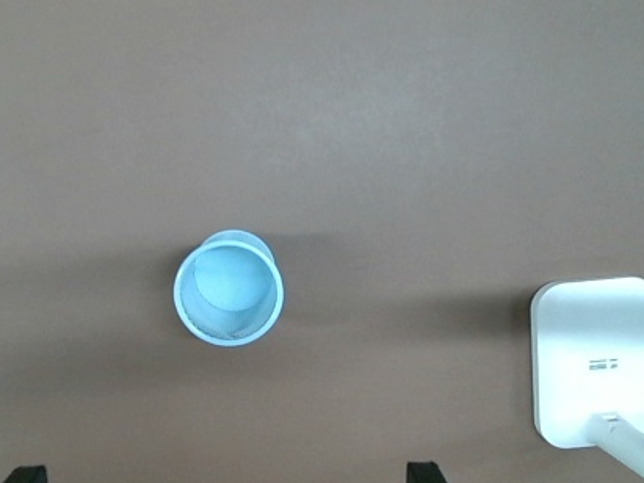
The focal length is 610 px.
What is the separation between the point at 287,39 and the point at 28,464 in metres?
0.500

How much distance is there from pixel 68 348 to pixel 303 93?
1.122ft

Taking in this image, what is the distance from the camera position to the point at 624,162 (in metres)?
0.604

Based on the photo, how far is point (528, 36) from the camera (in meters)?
0.582

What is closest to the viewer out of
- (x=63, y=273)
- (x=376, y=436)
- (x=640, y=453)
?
(x=640, y=453)

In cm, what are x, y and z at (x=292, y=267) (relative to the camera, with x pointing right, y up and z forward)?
(-3.0, -2.5, 59.3)

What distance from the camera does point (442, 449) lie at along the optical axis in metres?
0.629

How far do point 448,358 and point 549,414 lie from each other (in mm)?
111

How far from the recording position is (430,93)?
1.909ft

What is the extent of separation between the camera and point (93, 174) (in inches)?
22.33

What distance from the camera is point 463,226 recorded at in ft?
1.971

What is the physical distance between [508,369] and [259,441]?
26.2cm

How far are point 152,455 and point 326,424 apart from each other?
7.17 inches

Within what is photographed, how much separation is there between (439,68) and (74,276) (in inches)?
15.88

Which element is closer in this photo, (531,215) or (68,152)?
(68,152)

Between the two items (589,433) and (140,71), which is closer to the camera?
(140,71)

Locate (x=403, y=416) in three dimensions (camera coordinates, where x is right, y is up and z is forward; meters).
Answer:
(0.082, -0.178, 0.621)

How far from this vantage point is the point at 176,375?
598mm

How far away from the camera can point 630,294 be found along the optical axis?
1.987ft

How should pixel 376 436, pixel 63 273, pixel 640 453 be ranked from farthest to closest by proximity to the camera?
pixel 376 436
pixel 63 273
pixel 640 453

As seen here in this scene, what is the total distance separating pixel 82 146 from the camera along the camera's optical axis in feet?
1.848

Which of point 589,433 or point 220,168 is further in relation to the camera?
point 589,433

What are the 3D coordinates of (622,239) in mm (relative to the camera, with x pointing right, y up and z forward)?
(291, 2, 614)
